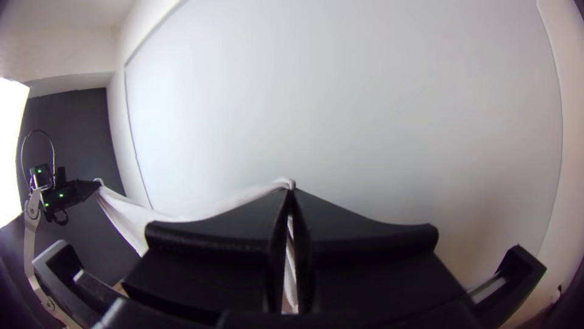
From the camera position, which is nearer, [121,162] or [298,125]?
[298,125]

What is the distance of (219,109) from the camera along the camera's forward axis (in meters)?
0.581

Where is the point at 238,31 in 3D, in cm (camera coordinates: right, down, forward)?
(-14.4, -29.7, 51.0)

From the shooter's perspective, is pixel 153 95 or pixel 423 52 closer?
pixel 423 52

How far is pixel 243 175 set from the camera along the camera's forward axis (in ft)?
1.920

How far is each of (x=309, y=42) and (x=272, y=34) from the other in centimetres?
10.3

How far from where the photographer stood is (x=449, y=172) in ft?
1.202

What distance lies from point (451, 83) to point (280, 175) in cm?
46.8

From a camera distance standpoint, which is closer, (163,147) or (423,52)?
(423,52)

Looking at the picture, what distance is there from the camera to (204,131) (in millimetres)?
625

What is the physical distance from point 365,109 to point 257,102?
0.265 meters

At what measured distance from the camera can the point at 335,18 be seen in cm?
40.2

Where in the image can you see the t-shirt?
[244,196]

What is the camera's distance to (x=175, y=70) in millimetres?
653

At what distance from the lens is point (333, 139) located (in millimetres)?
467

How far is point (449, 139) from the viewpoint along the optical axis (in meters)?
0.358

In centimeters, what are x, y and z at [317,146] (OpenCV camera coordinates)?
(6.2, 1.7, 48.2)

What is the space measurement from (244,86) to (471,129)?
0.565 meters
